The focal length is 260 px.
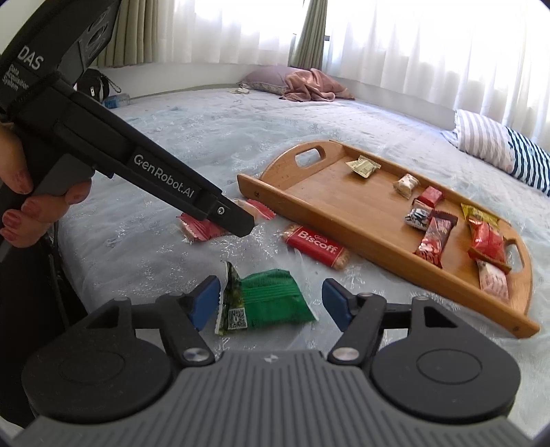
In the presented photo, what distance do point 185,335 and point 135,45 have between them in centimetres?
91.3

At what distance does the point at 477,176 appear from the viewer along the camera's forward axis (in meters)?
0.588

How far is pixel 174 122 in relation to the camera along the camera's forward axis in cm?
53.5

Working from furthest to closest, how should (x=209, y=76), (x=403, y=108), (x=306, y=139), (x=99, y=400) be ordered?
(x=403, y=108) > (x=209, y=76) > (x=306, y=139) > (x=99, y=400)

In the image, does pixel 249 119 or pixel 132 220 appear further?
pixel 249 119

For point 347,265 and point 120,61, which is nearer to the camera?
point 347,265

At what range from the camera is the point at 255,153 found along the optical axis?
394 millimetres

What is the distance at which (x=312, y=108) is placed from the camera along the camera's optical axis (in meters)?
0.914

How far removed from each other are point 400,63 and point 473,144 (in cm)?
80.0

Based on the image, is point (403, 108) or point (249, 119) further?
point (403, 108)

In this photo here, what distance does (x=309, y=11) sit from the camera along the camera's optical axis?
1.247 metres

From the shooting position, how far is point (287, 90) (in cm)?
108.1

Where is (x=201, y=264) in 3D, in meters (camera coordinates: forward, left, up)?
(0.195, 0.057, -0.035)

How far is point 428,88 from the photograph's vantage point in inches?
48.13

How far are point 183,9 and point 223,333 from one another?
1.186m

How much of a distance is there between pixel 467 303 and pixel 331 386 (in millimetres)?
205

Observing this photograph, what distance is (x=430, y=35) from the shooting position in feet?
3.415

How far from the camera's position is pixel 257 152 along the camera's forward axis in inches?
15.69

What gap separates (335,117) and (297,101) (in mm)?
265

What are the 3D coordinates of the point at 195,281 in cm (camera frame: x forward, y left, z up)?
(18.0, 5.7, -4.6)

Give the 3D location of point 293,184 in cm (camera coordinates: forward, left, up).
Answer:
(31.7, -2.5, 4.4)

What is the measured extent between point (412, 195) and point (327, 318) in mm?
264

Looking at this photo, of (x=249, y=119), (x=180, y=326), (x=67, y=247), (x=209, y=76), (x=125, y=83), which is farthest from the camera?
(x=209, y=76)
